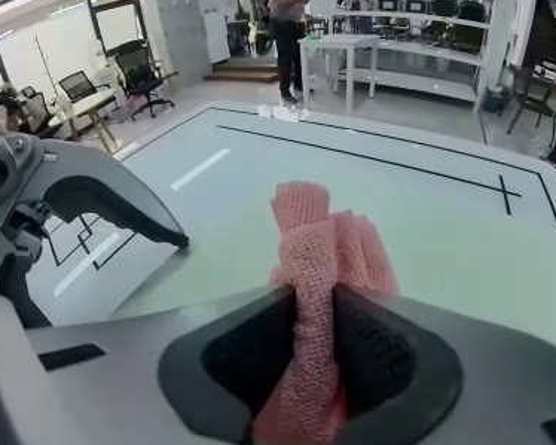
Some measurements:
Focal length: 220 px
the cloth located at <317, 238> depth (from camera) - 4 in
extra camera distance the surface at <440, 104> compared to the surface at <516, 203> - 71 in
